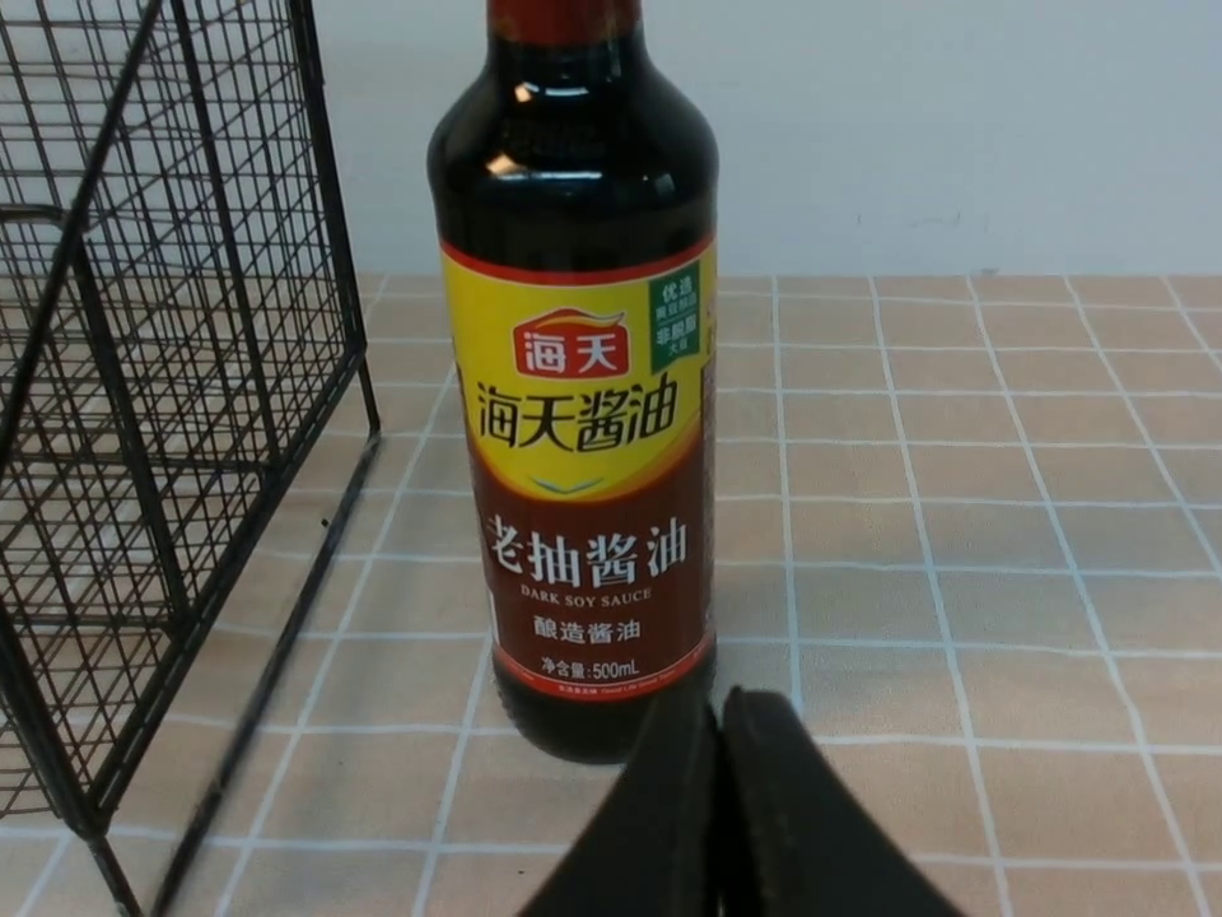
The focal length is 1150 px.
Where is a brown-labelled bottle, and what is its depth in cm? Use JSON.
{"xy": [570, 157], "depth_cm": 23.6}
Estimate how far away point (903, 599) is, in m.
0.40
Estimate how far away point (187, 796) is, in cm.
32.8
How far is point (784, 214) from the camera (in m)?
0.61
